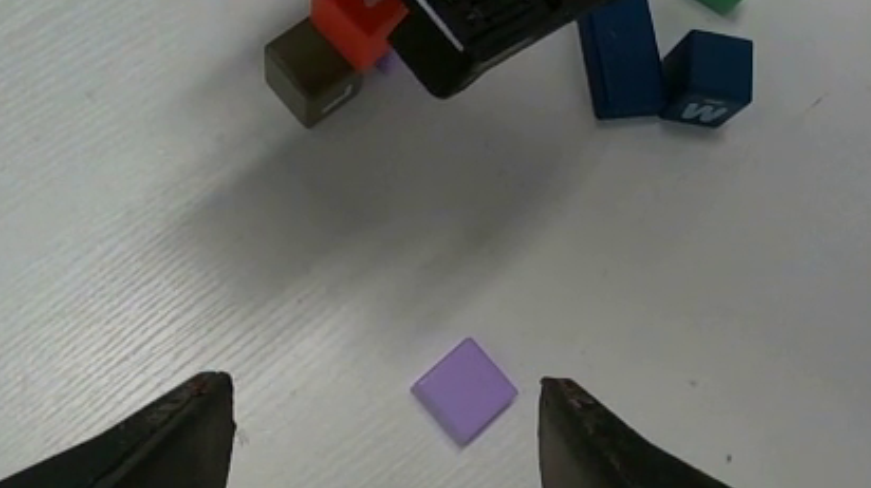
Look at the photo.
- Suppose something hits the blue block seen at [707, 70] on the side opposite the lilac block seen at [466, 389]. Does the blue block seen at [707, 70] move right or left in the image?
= left
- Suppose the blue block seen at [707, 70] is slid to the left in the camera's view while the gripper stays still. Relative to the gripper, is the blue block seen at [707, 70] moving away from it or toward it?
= toward it
